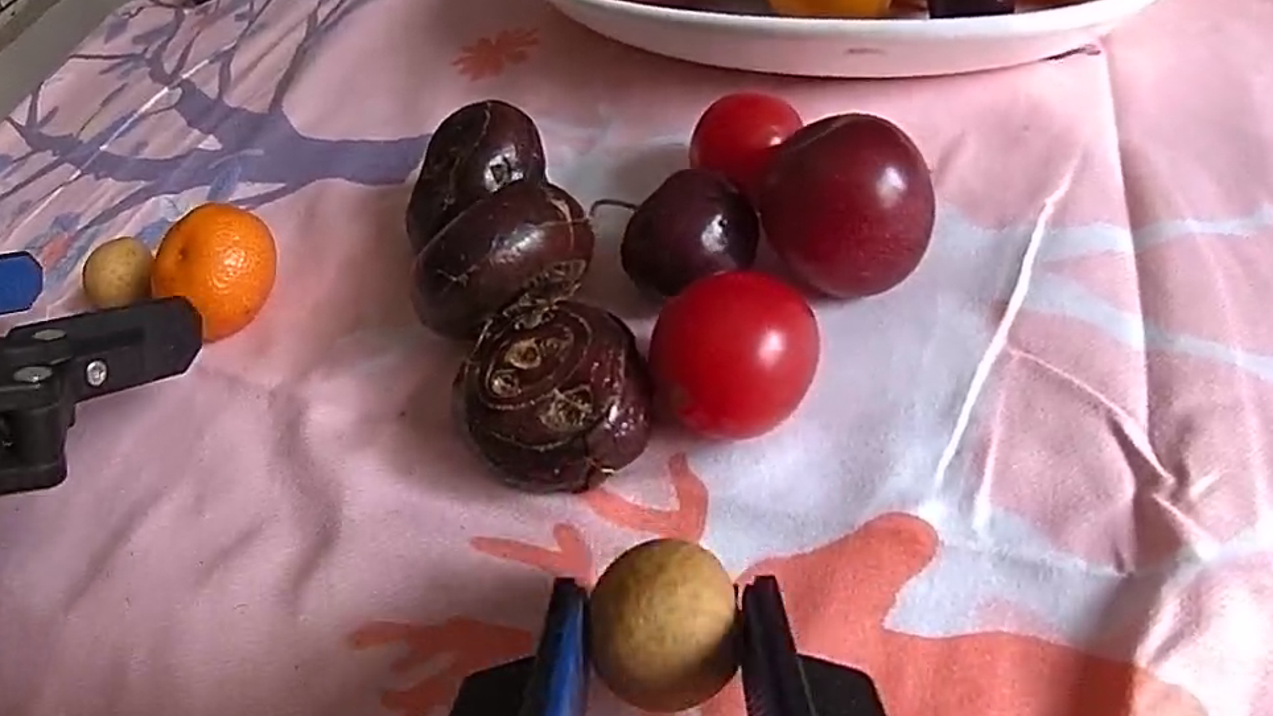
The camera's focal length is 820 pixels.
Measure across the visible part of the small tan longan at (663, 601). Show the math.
Real size ≈ 2.6 cm
Opposite edges: (663, 538), (663, 712)
Apparent size = 712 - 538 = 174 px
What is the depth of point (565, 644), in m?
0.10
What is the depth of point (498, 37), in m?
0.28
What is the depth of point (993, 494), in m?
0.14
